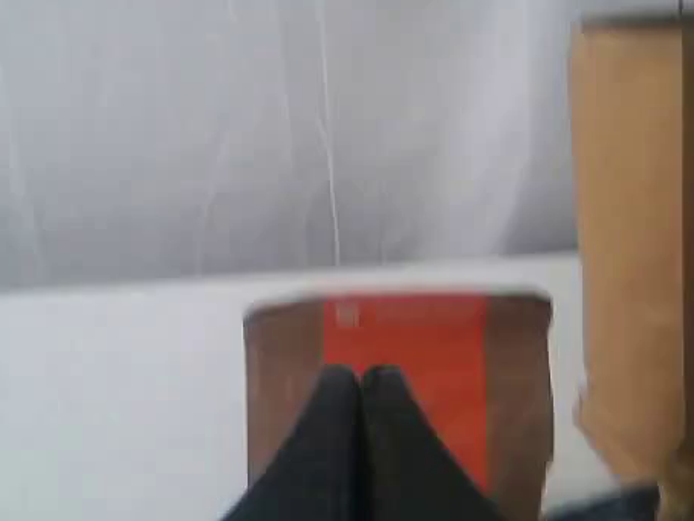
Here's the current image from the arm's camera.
Range to the pouch @ x=450, y=364? Roughly is fine.
30cm
Please tell me the depth of pixel x=376, y=106 as seen from the camera. Roughly is fine.
76cm
Depth of pixel x=35, y=427 from the viewer? Roughly is fine.
52cm
